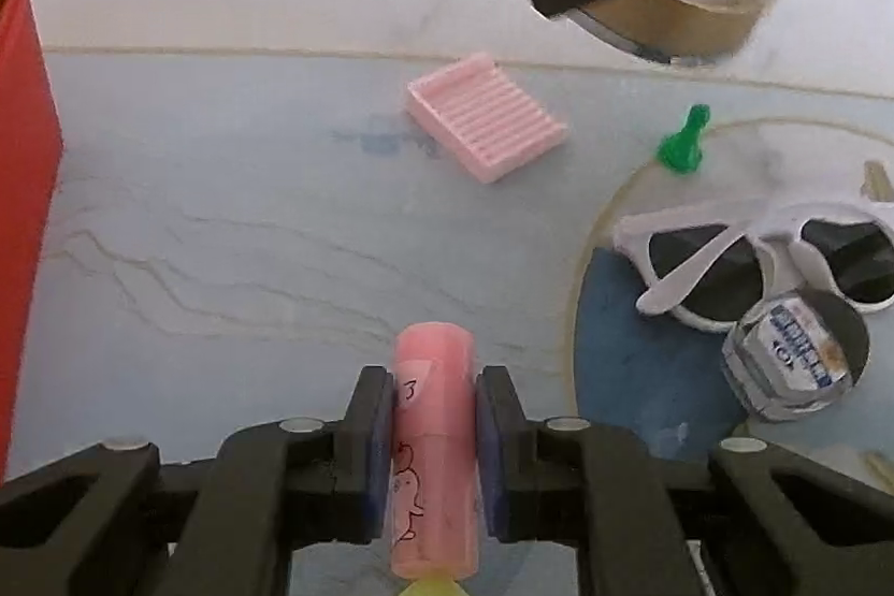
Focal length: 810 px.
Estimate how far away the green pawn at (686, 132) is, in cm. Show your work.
Actual size ≈ 2.5 cm
Opposite edges: (673, 172), (696, 104)
Size in the image = sqrt((696 - 673)^2 + (172 - 104)^2) = 72 px
Depth = focal length * actual size / size in the image = 810 * 2.5 / 72 = 28.1 cm
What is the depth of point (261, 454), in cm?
9.5
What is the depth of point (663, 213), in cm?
23.7
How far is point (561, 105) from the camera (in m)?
0.284
